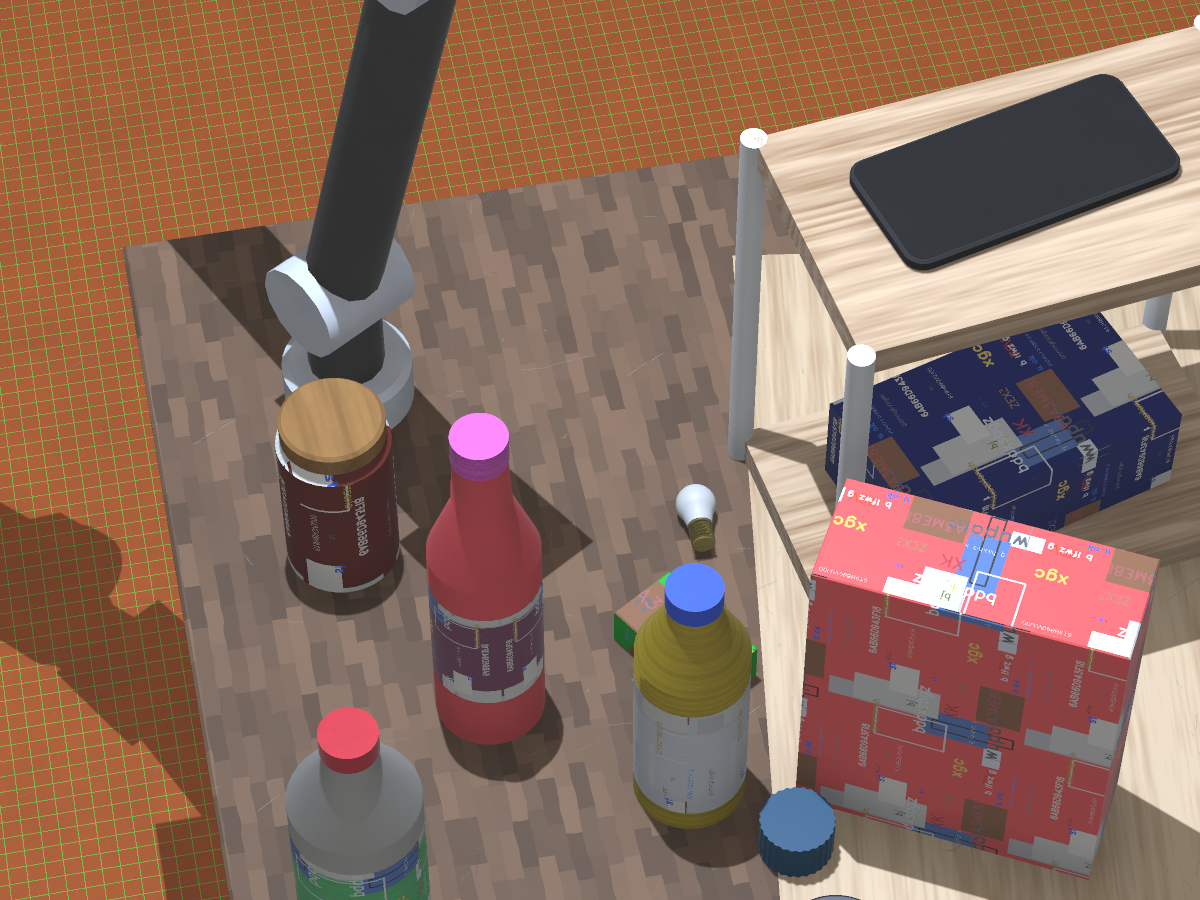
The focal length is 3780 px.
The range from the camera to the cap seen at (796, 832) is 6.5 feet.
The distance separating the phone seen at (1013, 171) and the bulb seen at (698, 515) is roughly 1.0 feet.
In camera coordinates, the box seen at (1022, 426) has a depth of 6.8 feet.
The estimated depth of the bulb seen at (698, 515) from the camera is 6.9 feet.
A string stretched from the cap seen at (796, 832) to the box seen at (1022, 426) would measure 0.9 feet.
